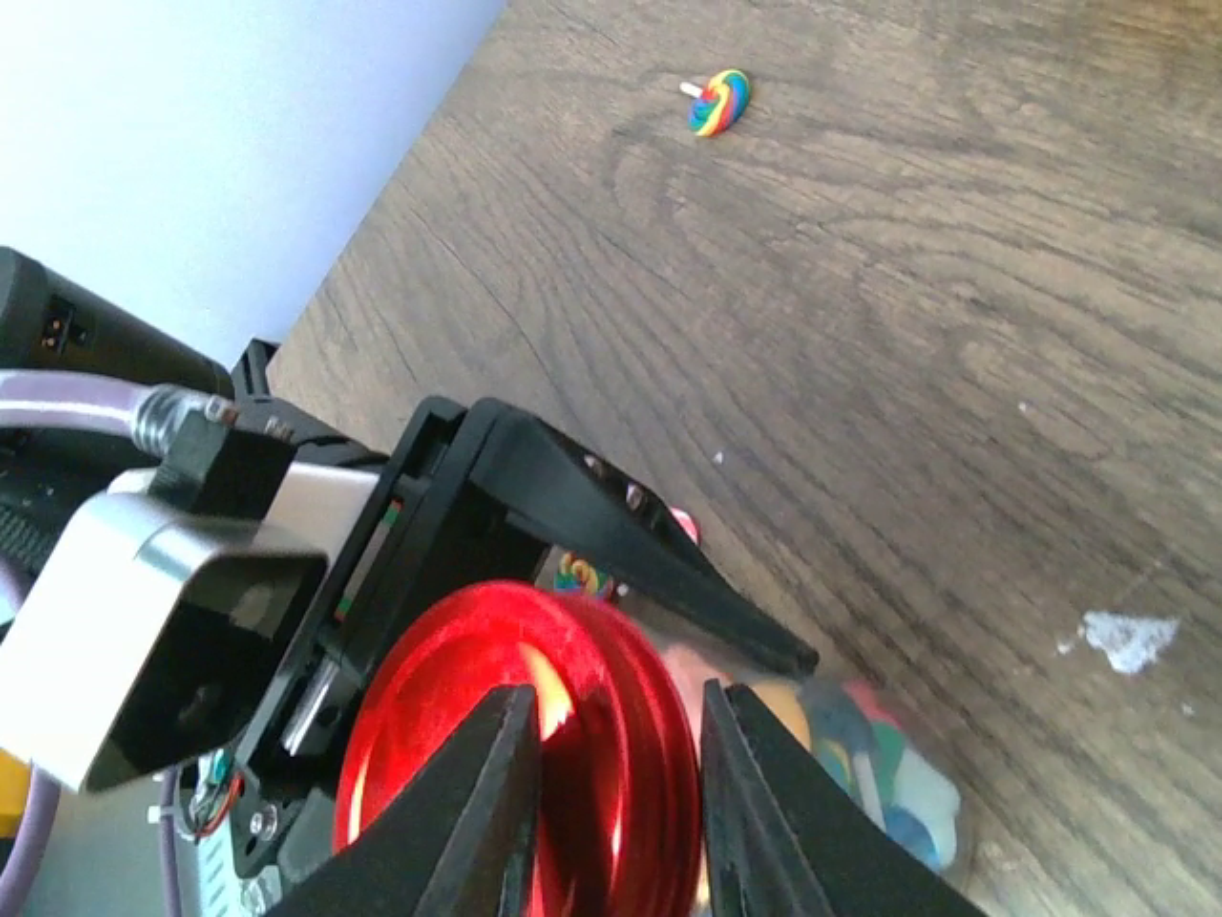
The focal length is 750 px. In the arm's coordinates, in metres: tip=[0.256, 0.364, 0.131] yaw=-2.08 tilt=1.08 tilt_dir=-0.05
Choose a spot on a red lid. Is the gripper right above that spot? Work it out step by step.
Red lid: at (621, 797)
Where the gripper would land: (619, 727)
Gap right in the picture ~ 0.002 m
Gap up in the picture ~ -0.008 m
Picture right, in the arm's axes = (cos(yaw), sin(yaw)) = (cos(-2.08), sin(-2.08)) = (-0.487, -0.873)
Picture up, in the arm's axes = (-sin(yaw), cos(yaw)) = (0.873, -0.487)
Move = gap right * picture right + gap up * picture up = 0.002 * (-0.487, -0.873) + (-0.008) * (0.873, -0.487) = (-0.008, 0.002) m
New position = tip + move = (0.256, 0.364) + (-0.008, 0.002) = (0.248, 0.366) m
Length of the move = sqrt((-0.008)**2 + 0.002**2) = 0.008 m
Lined up (within 0.02 m)? 0.008 < 0.02, so yes
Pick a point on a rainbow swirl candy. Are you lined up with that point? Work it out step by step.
Rainbow swirl candy: at (722, 100)
Where the gripper would land: (619, 727)
Gap right in the picture ~ -0.031 m, after correcting for the viewing angle (in raw pixels, the point is right of the landing spot)
Gap up in the picture ~ 0.250 m
Picture right, in the arm's axes = (cos(yaw), sin(yaw)) = (cos(-2.08), sin(-2.08)) = (-0.487, -0.873)
Picture up, in the arm's axes = (-sin(yaw), cos(yaw)) = (0.873, -0.487)
Move = gap right * picture right + gap up * picture up = -0.031 * (-0.487, -0.873) + 0.250 * (0.873, -0.487) = (0.233, -0.095) m
New position = tip + move = (0.256, 0.364) + (0.233, -0.095) = (0.489, 0.269) m
Length of the move = sqrt(0.233**2 + (-0.095)**2) = 0.252 m
Lined up (within 0.02 m)? 0.252 >= 0.02, so no
